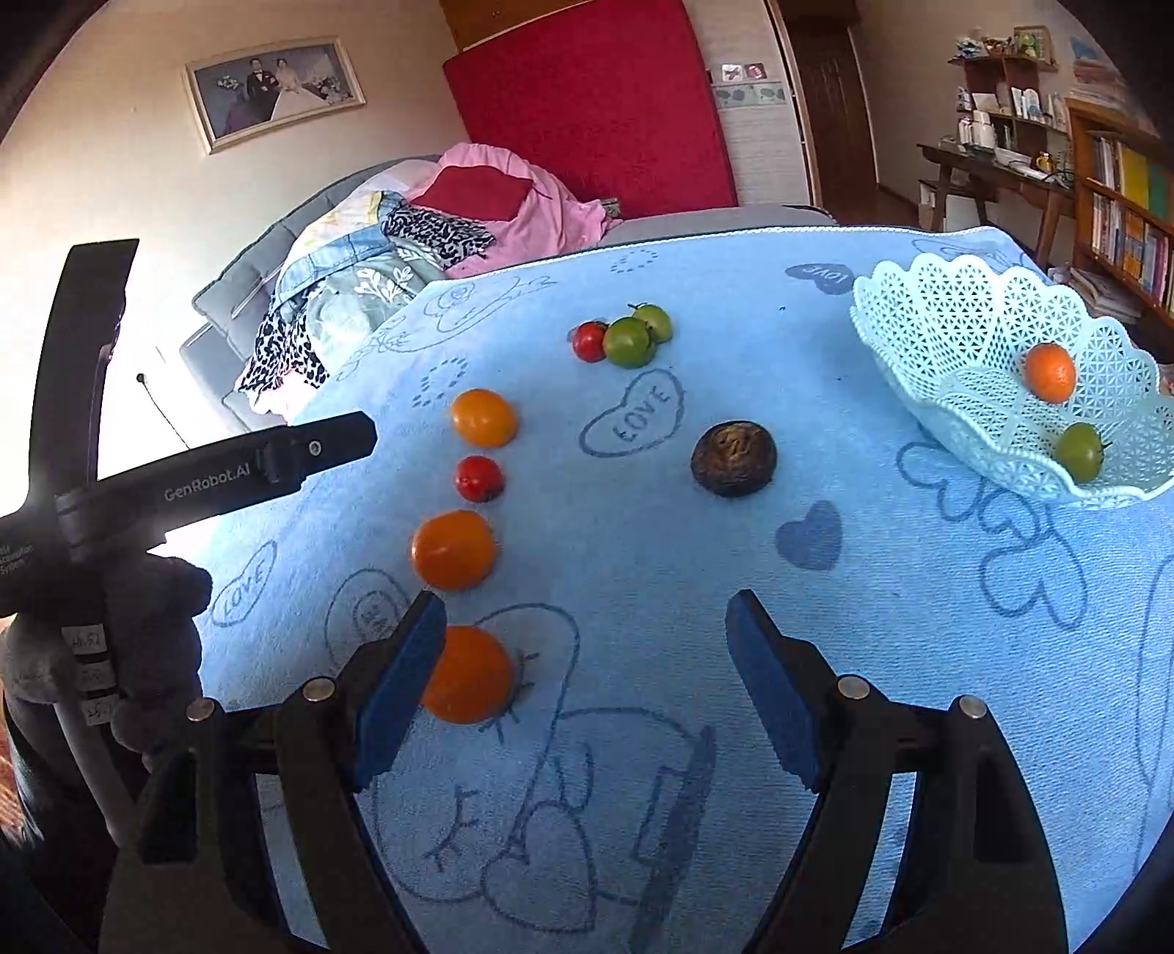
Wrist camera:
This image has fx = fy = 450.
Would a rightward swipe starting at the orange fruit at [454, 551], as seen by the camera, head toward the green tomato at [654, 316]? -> Yes.
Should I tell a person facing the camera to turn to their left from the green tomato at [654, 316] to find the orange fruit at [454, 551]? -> No.
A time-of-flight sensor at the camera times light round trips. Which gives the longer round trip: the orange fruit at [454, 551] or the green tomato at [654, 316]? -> The green tomato.
